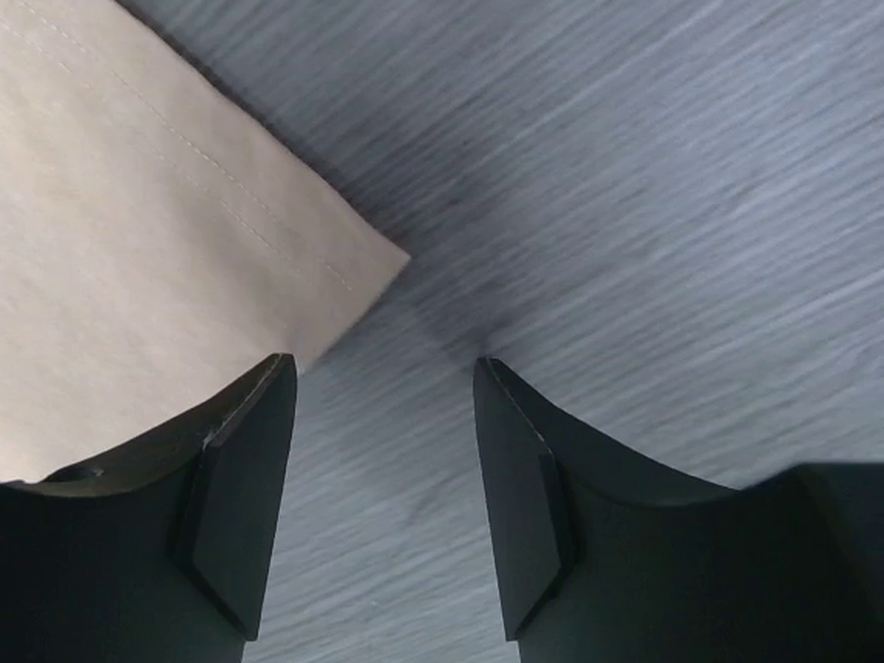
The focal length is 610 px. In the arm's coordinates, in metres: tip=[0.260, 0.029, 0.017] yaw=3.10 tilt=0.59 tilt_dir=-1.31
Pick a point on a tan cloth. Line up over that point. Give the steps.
Tan cloth: pixel (113, 241)
Spot straight below the gripper: (385, 364)
Error right in the image ≈ -0.071 m
Error up in the image ≈ 0.029 m
Image right, in the arm's axes = (cos(yaw), sin(yaw)) = (cos(3.10), sin(3.10)) = (-0.999, 0.042)
Image up, in the arm's axes = (-sin(yaw), cos(yaw)) = (-0.042, -0.999)
Move = error right × image right + error up × image up = -0.071 × (-0.999, 0.042) + 0.029 × (-0.042, -0.999) = (0.070, -0.032) m
New position = tip + move = (0.260, 0.029) + (0.070, -0.032) = (0.330, -0.003) m
Distance to move = √(0.070² + (-0.032)²) = 0.077 m
Lined up to begin with (within 0.02 m)? 0.077 ≥ 0.02, so no
